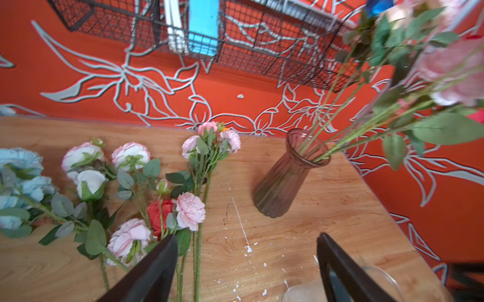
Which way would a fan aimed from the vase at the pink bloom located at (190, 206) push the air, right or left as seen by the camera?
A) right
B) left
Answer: B)
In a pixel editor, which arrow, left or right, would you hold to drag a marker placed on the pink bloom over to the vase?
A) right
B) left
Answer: A)
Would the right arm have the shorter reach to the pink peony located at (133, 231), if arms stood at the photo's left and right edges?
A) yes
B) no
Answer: B)
